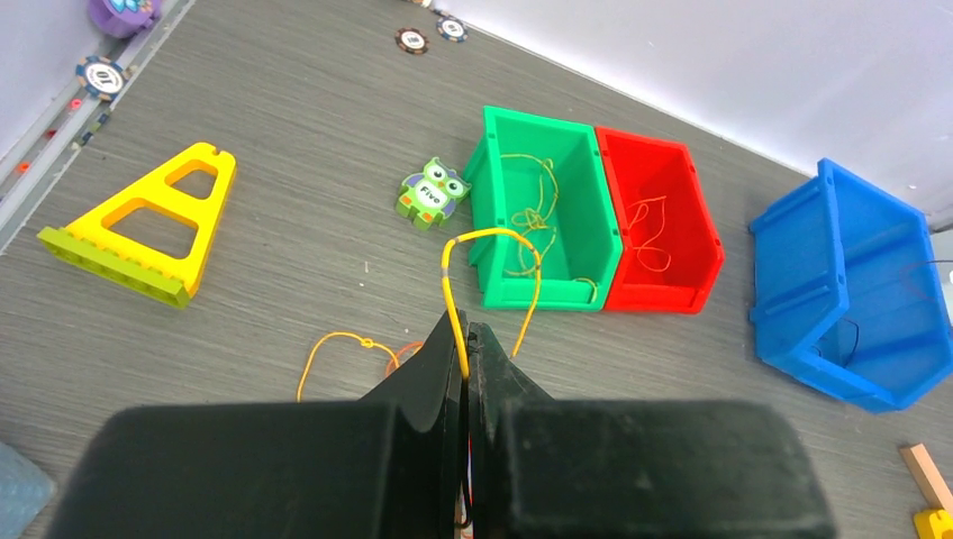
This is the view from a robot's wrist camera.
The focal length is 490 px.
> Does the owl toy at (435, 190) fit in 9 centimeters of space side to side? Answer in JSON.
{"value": true}
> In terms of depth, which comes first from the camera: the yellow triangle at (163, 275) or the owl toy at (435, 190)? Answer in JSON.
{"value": "yellow triangle"}
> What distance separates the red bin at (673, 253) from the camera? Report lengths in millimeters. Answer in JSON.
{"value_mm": 524}
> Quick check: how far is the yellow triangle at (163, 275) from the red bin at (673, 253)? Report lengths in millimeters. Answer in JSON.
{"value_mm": 475}
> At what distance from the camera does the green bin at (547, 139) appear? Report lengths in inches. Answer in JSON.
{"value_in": 18.9}
